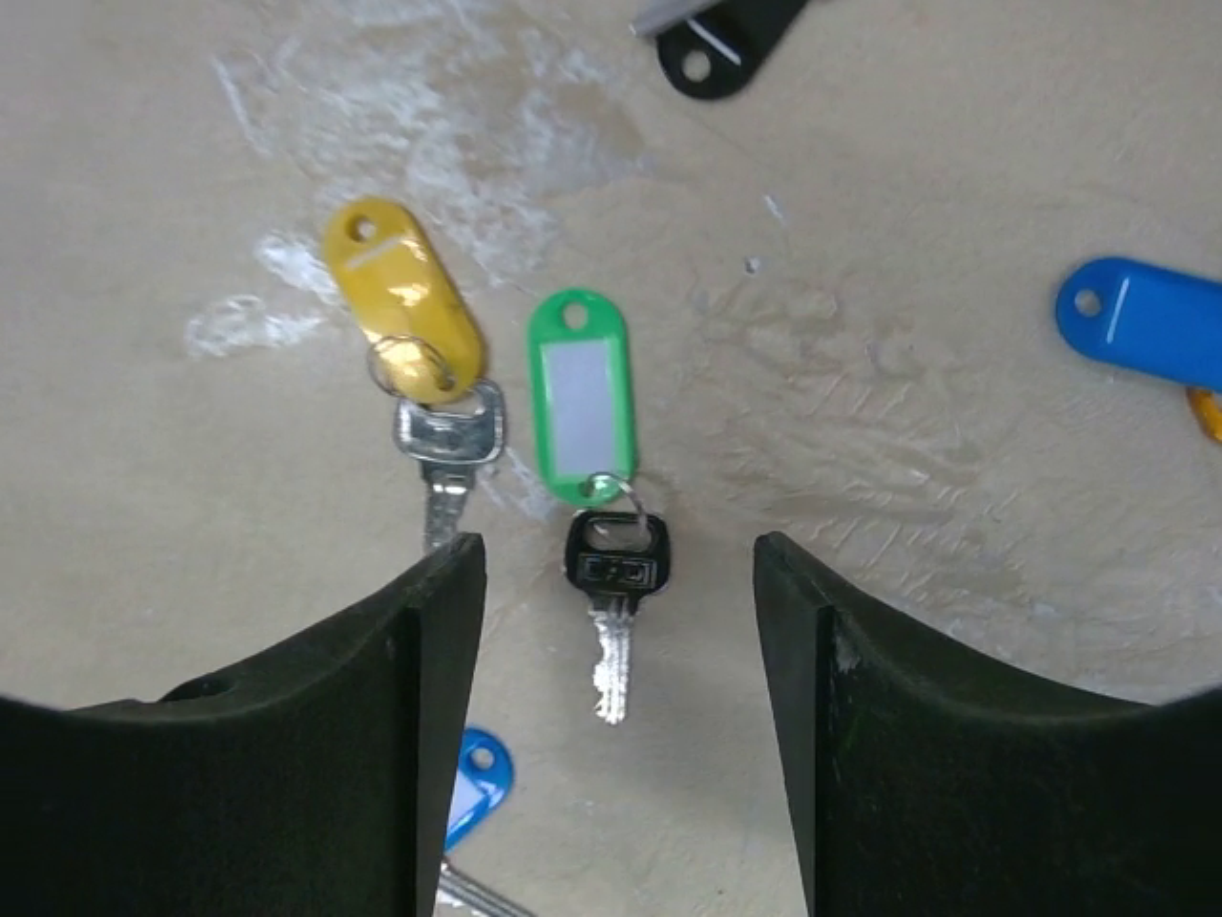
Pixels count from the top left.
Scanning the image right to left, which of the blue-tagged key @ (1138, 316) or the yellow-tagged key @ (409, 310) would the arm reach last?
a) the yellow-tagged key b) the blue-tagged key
a

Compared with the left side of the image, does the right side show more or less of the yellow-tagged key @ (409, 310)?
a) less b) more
a

